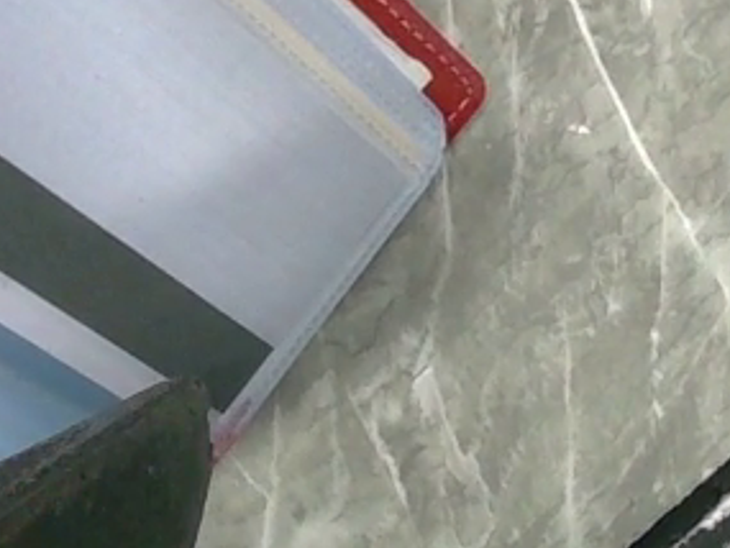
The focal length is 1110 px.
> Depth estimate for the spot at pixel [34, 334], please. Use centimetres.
16.6 cm
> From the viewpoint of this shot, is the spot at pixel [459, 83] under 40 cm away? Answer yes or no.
Yes
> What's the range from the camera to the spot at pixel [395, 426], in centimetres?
21.1 cm
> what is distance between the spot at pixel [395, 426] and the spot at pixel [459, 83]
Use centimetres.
6.5 cm
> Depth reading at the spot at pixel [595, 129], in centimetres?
22.6 cm
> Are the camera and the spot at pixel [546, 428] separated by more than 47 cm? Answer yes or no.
No
